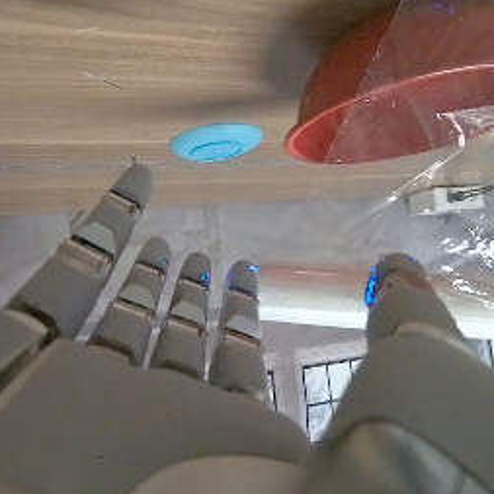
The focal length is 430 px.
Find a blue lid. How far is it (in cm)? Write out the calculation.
Pixel: (207, 145)
Edges: (170, 142), (258, 142)
Size in pixels = 258 - 170 = 88 px
Physical size: about 9.2 cm
Depth = focal length * physical size / size in pixels = 430 * 9.2 / 88 = 45.0 cm
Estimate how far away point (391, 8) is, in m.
0.246
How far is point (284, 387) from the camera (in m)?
0.813
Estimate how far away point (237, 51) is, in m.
0.279
